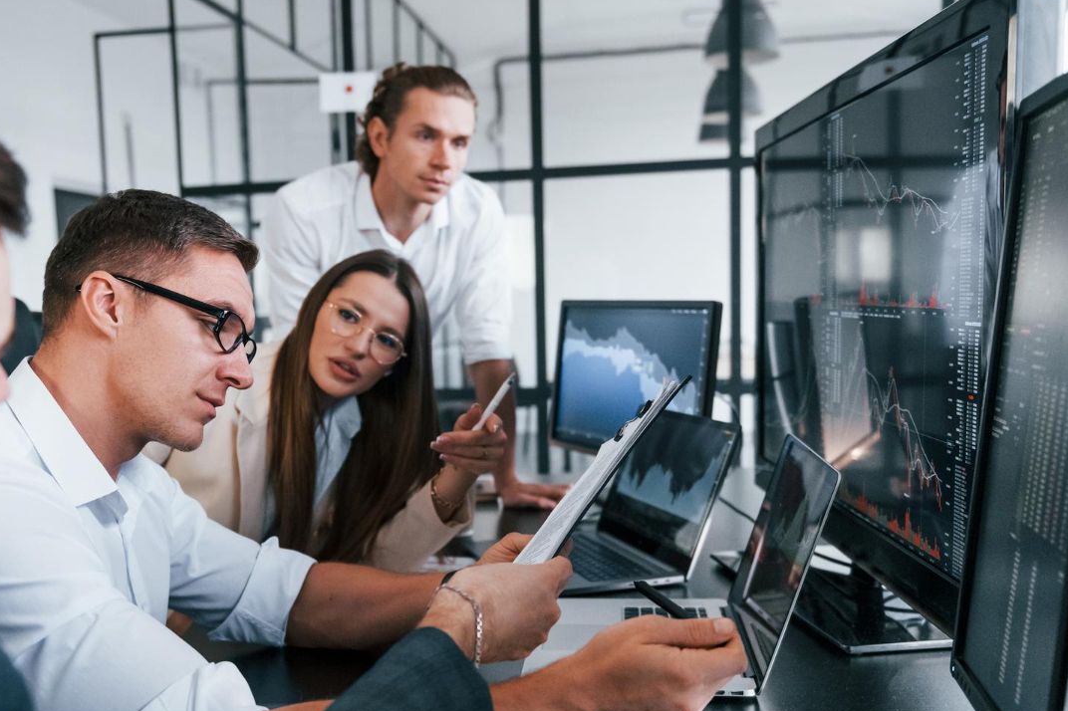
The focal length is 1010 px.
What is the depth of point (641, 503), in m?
1.608
